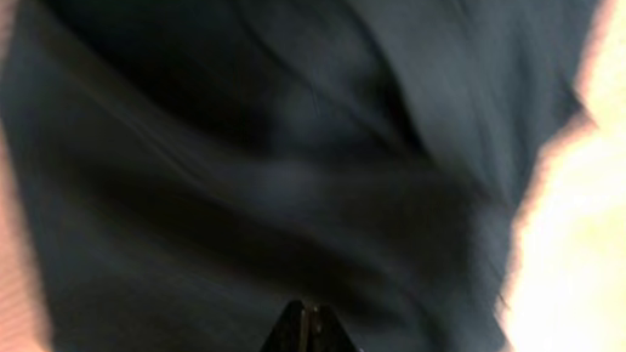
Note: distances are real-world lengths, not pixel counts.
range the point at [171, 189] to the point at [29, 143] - 6.3 cm
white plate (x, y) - not found
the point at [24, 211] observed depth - 18.6 cm
